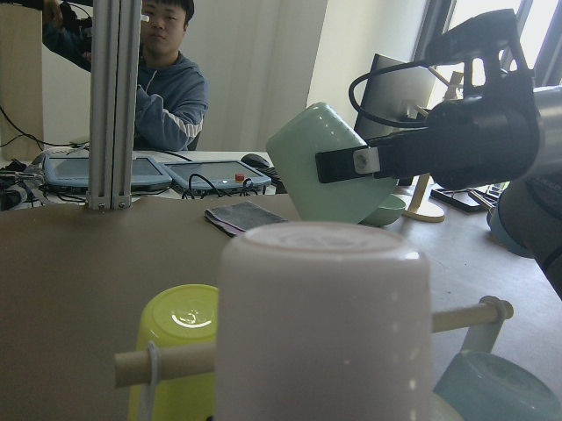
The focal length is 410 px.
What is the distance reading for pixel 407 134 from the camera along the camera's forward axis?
0.881 ft

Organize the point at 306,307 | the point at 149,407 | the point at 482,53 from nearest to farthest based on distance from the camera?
the point at 306,307
the point at 149,407
the point at 482,53

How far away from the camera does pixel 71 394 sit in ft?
1.140

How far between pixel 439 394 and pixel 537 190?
0.242 metres

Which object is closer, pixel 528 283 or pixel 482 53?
pixel 482 53

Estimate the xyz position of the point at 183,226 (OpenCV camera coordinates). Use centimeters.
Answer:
(-16.5, 2.3, 69.1)

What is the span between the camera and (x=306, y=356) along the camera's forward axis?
0.325 ft

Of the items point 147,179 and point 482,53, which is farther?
point 147,179

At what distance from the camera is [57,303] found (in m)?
0.453

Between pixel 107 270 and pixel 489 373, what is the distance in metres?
0.456

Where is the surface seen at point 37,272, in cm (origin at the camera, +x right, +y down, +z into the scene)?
(-29.8, 7.3, 49.7)

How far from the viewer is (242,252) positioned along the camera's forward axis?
111 mm

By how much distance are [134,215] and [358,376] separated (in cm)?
65.3

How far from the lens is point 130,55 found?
2.026 ft

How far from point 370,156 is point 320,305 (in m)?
0.190

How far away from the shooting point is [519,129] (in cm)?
28.4

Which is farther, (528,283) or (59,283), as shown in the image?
(528,283)

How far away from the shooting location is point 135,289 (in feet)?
1.649

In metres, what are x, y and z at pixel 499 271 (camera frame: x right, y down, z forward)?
(0.409, 0.110, 0.766)

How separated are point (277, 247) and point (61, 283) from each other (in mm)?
464

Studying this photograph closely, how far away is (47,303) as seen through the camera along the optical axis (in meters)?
0.449

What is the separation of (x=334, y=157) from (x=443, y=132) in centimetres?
7.3

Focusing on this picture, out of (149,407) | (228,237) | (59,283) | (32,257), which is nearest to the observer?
(149,407)
